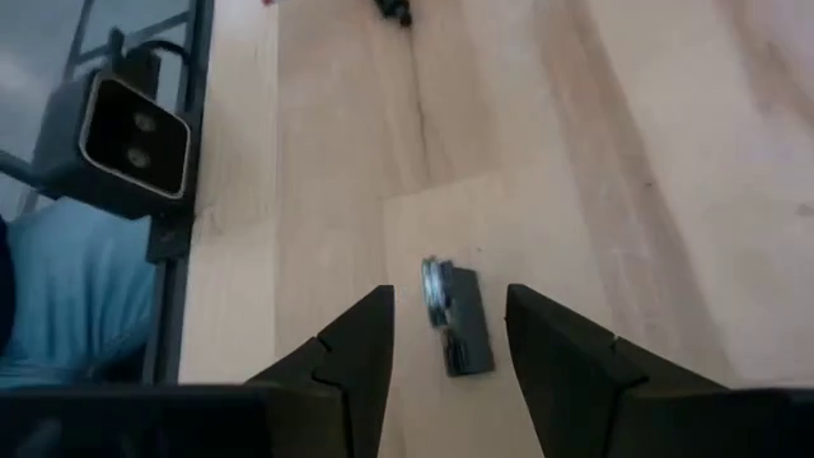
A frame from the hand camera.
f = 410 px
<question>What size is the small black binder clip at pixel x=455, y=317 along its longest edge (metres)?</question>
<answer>0.035 m</answer>
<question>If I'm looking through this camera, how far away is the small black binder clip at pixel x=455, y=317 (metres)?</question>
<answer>0.126 m</answer>
